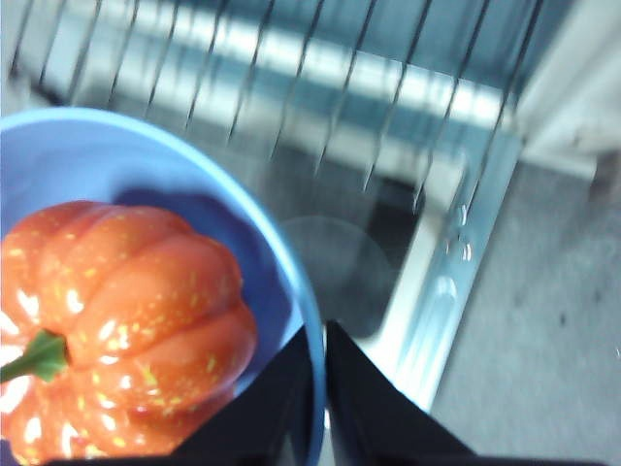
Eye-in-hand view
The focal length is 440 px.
The camera depth at the orange pumpkin at (x=126, y=320) is 10.3 cm.
Measured from the camera, the closer of the point at (x=121, y=450) and the point at (x=469, y=130) is the point at (x=121, y=450).
The point at (x=147, y=392) has a depth from the camera of 10.6 cm.
The point at (x=242, y=338) sits 12.3 cm from the camera.
